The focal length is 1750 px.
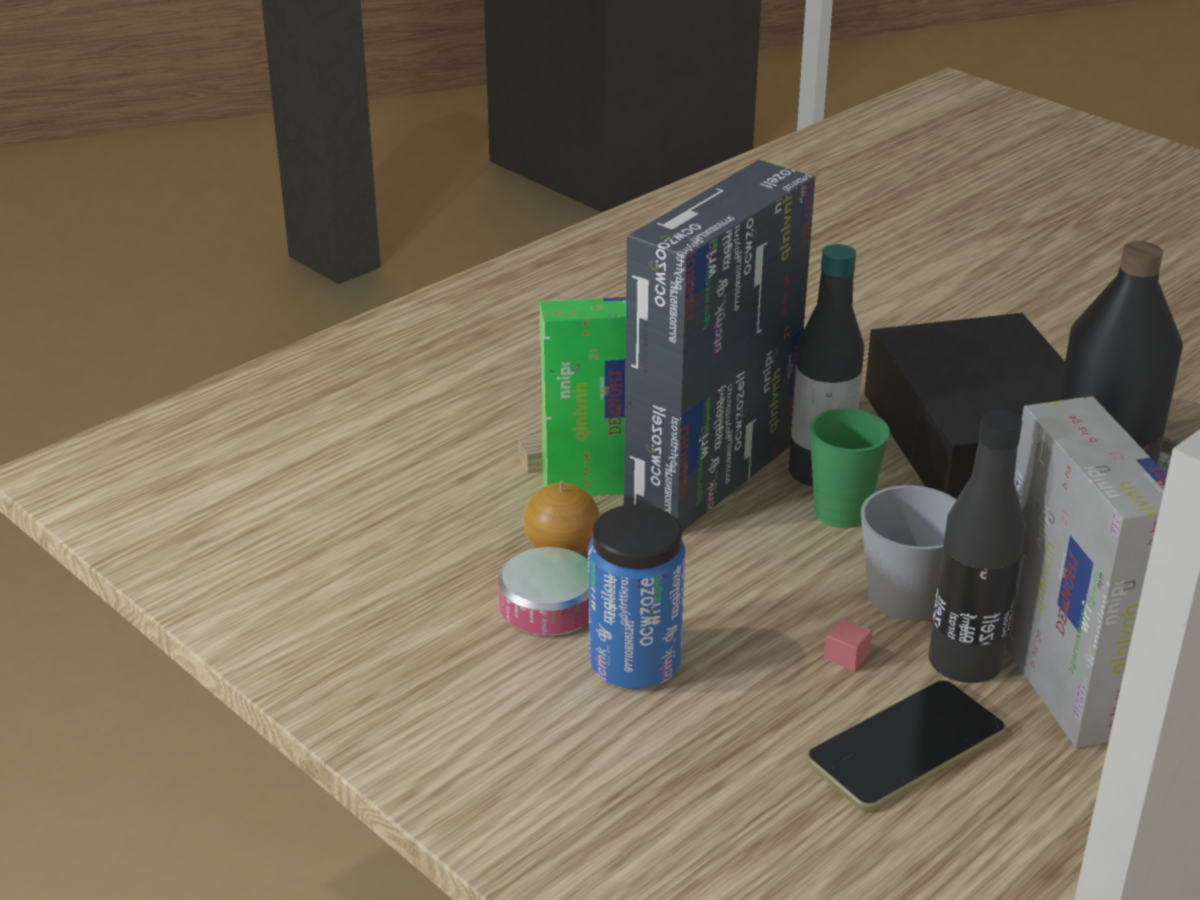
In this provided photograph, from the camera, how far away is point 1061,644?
52.76 inches

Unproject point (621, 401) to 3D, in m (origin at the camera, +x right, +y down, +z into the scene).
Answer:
(0.019, -0.043, 1.567)

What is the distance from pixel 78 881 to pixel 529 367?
90.2cm

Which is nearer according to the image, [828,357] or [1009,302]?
[828,357]

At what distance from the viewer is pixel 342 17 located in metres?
3.189

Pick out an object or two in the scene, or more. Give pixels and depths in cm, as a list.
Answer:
- can (545, 591): 144.6 cm
- jar (636, 596): 133.8 cm

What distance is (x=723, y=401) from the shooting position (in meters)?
1.550

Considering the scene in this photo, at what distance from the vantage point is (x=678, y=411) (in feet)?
4.914

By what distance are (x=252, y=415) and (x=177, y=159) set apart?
2372 millimetres

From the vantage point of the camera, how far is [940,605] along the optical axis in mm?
1387

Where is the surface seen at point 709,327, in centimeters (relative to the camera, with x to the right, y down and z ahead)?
(9.3, -10.4, 148.4)

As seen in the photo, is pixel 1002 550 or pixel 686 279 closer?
pixel 1002 550

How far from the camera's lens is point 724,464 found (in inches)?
62.75

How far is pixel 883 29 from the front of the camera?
462.1 centimetres

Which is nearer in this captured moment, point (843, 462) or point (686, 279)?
point (686, 279)

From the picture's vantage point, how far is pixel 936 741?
52.58 inches

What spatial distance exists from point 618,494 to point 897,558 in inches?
11.94

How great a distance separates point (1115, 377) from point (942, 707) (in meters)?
0.293
